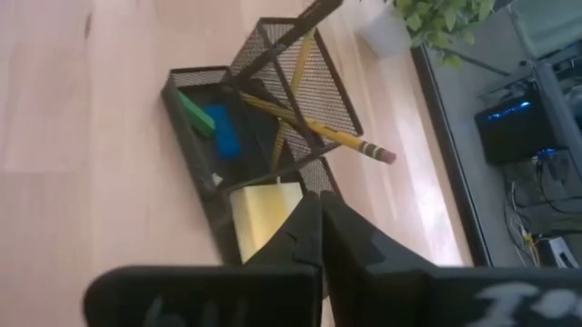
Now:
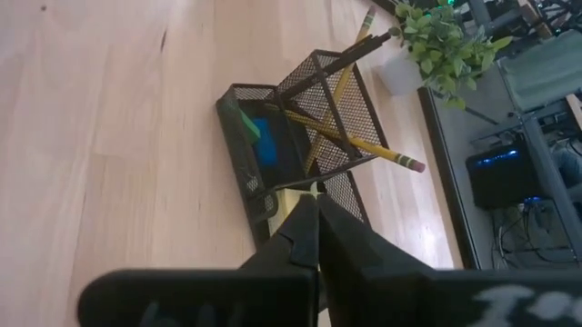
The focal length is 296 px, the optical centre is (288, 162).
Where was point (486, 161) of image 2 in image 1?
[497, 115]
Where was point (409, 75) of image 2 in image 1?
[398, 33]
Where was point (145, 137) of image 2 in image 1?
[73, 143]
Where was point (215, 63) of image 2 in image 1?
[158, 44]
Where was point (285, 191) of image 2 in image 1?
[246, 189]
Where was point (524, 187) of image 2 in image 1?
[537, 139]
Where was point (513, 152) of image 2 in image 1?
[525, 103]
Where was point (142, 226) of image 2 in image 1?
[76, 248]
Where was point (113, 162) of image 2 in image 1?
[32, 178]
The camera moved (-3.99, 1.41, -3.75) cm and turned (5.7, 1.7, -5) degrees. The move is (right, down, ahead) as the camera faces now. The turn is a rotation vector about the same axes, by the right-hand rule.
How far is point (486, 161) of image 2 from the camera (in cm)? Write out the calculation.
Match in image 1: (497, 115)
Lens distortion: small
With the camera's turn undone = (497, 115) rotated by (-5.7, -1.7, 5) degrees = (485, 163)
Shift in y = 163 - 161 = 2 px, too small to triangulate
Depth by eye ≈ 281.9 cm
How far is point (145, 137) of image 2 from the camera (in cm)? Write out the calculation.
Match in image 1: (73, 143)
Lens distortion: small
With the camera's turn undone = (73, 143) rotated by (-5.7, -1.7, 5) degrees = (62, 153)
Shift in x = 62 - 145 = -83 px
Pixels from centre = 62 - 288 = -226 px
Depth = (focal length · move right - pixels from centre · move ahead) / shift = (296 · (-3.99) - (-226) · (-3.75)) / (-83) = (-1181.04 - 847.5) / (-83) = -2028.54 / (-83) = 24.4 cm
